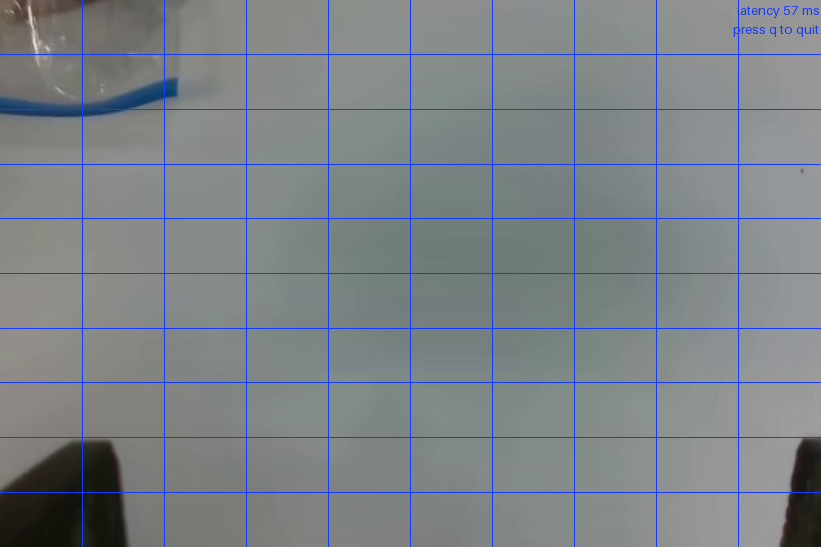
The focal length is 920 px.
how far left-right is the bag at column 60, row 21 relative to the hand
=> Left by 18.8 centimeters.
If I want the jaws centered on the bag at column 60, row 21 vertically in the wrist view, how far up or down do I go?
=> Up by 0.9 centimeters.
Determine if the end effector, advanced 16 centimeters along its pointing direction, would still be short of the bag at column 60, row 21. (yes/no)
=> Yes.
